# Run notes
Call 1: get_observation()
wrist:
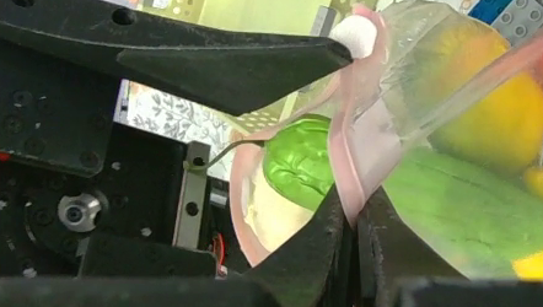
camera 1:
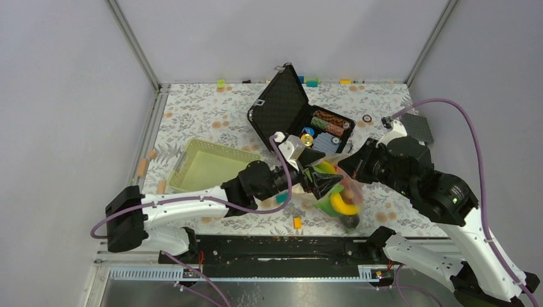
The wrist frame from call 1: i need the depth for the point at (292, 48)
7.0 in

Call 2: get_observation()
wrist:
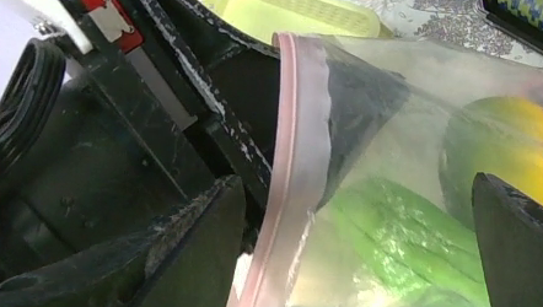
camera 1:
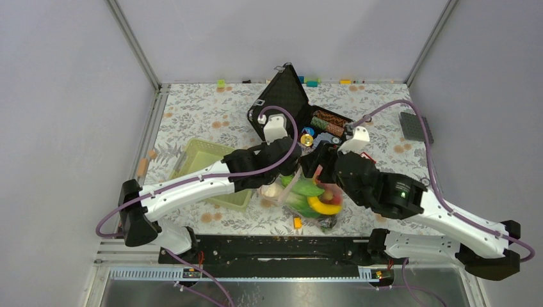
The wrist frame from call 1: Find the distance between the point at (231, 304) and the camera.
1.4 in

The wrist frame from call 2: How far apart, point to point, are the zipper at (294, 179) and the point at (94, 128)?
2.3 in

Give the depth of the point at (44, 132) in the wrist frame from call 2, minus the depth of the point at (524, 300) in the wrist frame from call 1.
5.1 in

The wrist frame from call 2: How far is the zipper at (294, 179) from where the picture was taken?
6.6 in

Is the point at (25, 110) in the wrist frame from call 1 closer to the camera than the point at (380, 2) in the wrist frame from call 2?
yep

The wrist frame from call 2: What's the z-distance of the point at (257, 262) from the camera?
6.7 in

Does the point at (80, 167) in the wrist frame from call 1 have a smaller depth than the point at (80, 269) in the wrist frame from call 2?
nope

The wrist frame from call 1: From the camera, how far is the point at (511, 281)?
1.3 in

